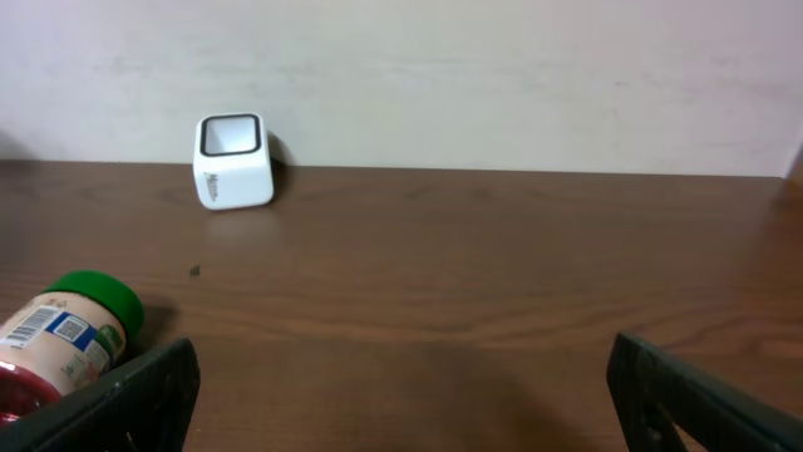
Printing this photo line by line beginning at the top, would the jar start printing earlier than the scanner?

no

Moving the jar which way, left or right, would make it less off-centre in the picture?

right

At a constant speed, which of the jar or the scanner would the camera reach later if heading straight for it?

the scanner

If a grayscale depth render shows close things white and distant things black, which would be whiter, the scanner or the jar?

the jar

If you cropped rows off the bottom of the photo one at a time, which of the jar or the scanner would disappear first?

the jar

